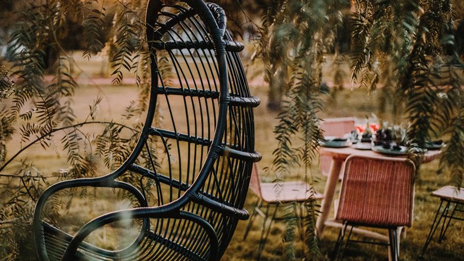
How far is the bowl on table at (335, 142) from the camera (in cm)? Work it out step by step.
Opposite edges: (319, 141), (351, 143)
Real span ≈ 22.7 cm
Span in pixels = √((351 − 319)² + (143 − 141)²) = 32 px
Focal length ≈ 470 px
Depth = focal length × real span ÷ span in pixels = 470 × 22.7 ÷ 32 = 333.4 cm
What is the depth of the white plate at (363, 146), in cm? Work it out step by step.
Opposite edges: (351, 145), (372, 146)
Real span ≈ 14.6 cm
Span in pixels = √((372 − 351)² + (146 − 145)²) = 21 px
Depth = focal length × real span ÷ span in pixels = 470 × 14.6 ÷ 21 = 326.8 cm
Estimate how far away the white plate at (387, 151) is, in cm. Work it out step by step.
Opposite edges: (371, 149), (407, 150)
Real span ≈ 23.8 cm
Span in pixels = √((407 − 371)² + (150 − 149)²) = 36 px
Depth = focal length × real span ÷ span in pixels = 470 × 23.8 ÷ 36 = 310.7 cm
